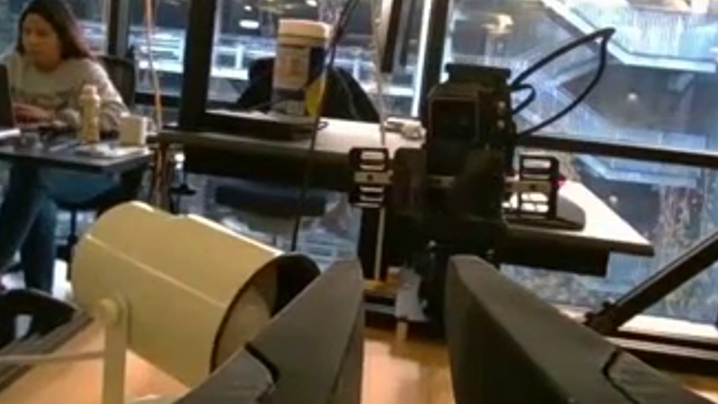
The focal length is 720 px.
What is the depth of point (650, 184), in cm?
330.7
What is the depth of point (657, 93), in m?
3.25
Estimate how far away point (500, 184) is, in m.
0.62
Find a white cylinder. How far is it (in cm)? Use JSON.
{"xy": [202, 281], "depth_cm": 44.0}
